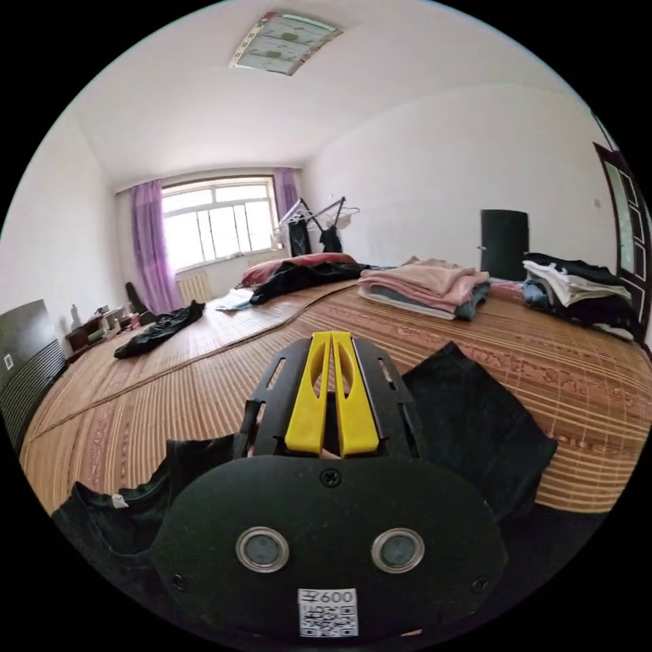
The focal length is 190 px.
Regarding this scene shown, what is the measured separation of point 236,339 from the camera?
686 mm

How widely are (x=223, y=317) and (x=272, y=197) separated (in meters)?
4.973

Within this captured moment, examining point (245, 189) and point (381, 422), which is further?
point (245, 189)

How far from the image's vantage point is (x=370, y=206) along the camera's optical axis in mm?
3311

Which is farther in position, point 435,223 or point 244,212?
point 244,212

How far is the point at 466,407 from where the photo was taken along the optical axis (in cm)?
28.2

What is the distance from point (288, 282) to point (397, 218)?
305.4 cm

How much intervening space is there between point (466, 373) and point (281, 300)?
890 millimetres

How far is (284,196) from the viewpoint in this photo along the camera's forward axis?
14.364 ft

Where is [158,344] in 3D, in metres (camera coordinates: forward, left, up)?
(0.799, 0.929, -0.069)

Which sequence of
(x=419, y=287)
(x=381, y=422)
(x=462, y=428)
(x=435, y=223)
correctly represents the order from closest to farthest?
(x=381, y=422) → (x=462, y=428) → (x=419, y=287) → (x=435, y=223)

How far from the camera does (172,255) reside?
10.744ft

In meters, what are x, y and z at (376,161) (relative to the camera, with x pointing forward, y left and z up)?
(2.740, -0.905, 3.252)

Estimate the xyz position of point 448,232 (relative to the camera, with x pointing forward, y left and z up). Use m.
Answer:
(2.483, -1.908, 1.585)

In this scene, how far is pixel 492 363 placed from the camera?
33.0 cm

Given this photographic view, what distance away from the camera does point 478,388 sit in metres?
0.300

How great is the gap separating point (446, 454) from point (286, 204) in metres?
5.712

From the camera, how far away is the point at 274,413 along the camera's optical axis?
0.234 ft

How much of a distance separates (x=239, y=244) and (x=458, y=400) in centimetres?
520.6

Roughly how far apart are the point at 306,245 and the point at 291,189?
274.8 cm

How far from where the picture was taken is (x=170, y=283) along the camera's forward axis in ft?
10.613

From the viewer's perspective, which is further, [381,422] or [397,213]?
[397,213]

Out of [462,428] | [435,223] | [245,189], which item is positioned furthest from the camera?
[245,189]
